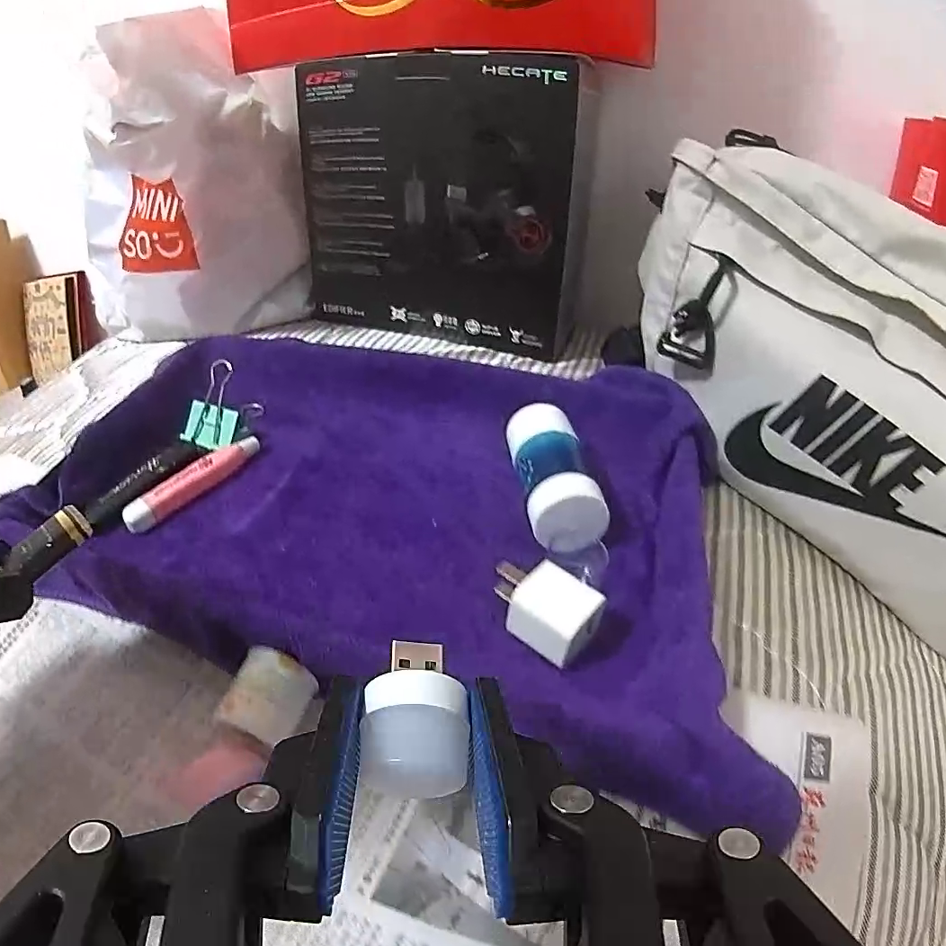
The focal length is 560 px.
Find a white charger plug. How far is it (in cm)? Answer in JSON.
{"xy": [556, 616], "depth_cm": 19.6}
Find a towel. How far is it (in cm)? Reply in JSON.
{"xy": [370, 522], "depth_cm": 26.9}
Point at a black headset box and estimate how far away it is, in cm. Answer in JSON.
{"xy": [446, 165], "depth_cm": 31.6}
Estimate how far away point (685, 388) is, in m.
0.279
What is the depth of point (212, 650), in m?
0.211
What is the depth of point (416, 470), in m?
0.297
